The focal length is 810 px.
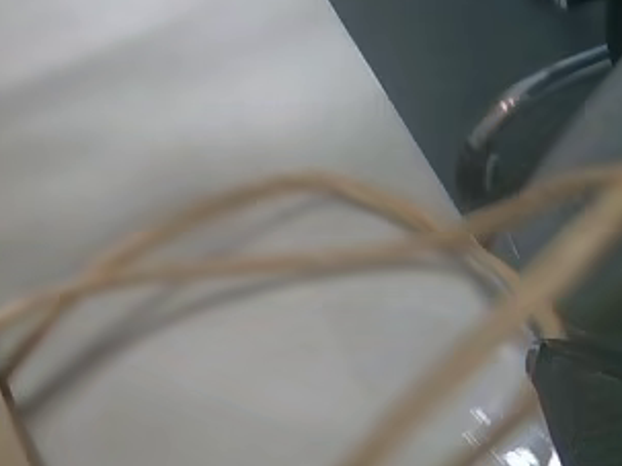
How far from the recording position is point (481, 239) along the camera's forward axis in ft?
0.494

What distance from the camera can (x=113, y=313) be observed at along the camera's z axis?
15.5cm

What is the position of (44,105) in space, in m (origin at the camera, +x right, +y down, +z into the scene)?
(-0.068, -0.033, 0.206)

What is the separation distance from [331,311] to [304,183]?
31mm

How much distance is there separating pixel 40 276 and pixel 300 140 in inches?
2.43

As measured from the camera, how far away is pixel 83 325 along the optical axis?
0.154 metres

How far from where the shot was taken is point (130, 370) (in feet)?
0.479

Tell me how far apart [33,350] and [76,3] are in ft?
0.382

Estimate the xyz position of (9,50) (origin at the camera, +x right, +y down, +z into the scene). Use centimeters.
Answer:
(-8.5, -5.2, 22.6)

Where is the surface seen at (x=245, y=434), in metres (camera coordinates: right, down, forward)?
(-0.011, 0.034, 0.133)

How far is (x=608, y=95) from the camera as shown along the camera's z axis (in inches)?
14.58

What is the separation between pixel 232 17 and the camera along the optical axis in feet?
0.677

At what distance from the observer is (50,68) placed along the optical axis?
0.705 ft

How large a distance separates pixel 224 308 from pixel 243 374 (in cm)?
1.5

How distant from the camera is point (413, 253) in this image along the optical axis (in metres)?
0.150

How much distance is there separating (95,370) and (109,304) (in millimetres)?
15

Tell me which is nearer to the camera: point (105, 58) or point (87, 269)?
point (87, 269)

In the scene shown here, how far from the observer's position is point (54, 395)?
145mm

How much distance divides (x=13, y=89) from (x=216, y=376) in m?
0.115
